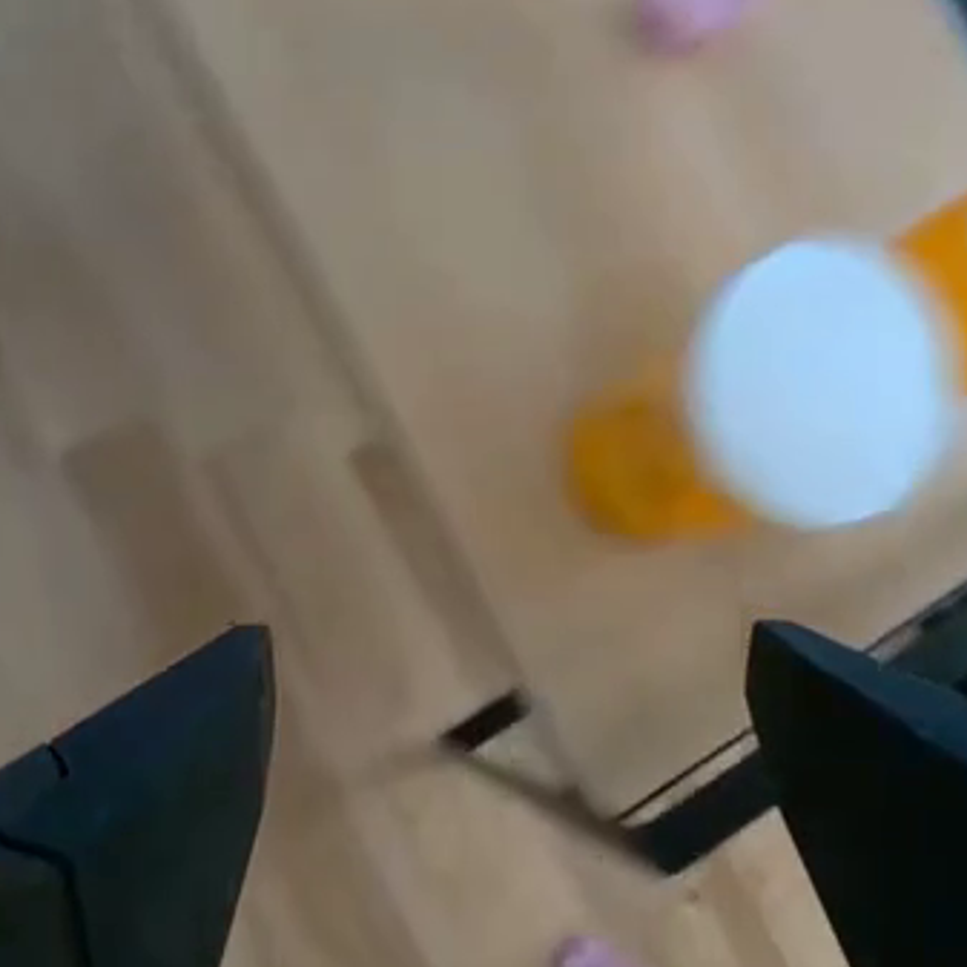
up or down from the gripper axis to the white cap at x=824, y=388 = up
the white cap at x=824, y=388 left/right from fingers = 5.1 centimetres right
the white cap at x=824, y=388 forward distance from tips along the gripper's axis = 4.7 centimetres
